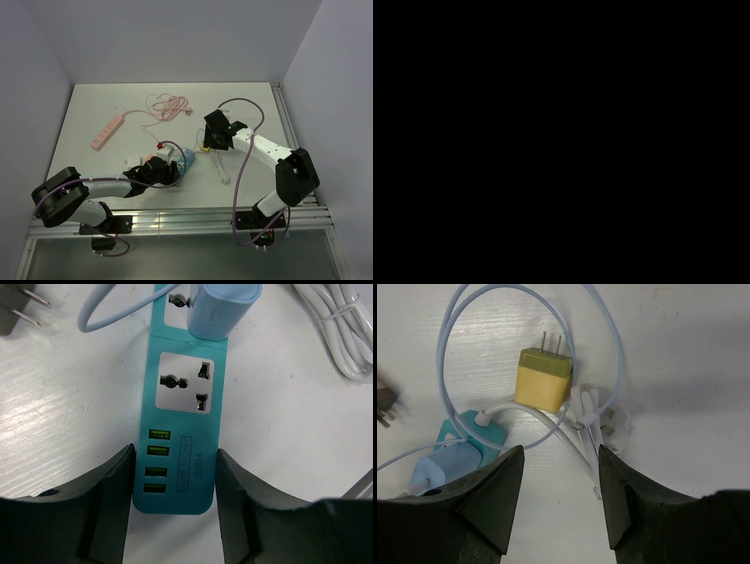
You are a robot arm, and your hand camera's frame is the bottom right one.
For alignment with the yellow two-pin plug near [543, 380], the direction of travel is left.
